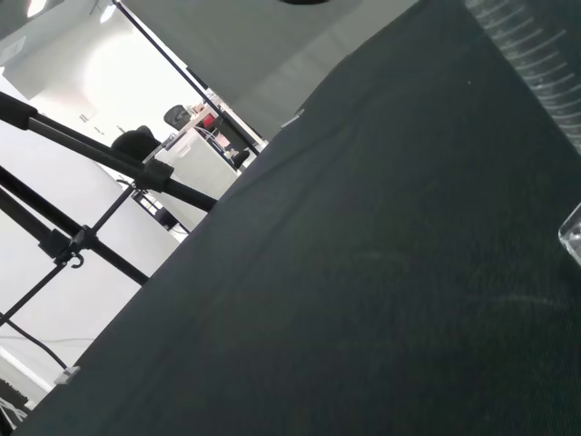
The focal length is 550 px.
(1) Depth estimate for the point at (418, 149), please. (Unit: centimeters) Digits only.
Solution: 31.5
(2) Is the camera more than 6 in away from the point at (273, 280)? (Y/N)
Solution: Y
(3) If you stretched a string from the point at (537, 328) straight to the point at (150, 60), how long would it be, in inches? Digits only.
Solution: 244.8
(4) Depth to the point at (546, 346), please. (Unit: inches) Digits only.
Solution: 5.5
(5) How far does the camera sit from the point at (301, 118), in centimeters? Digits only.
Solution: 71.1
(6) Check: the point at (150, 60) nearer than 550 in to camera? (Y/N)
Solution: Y
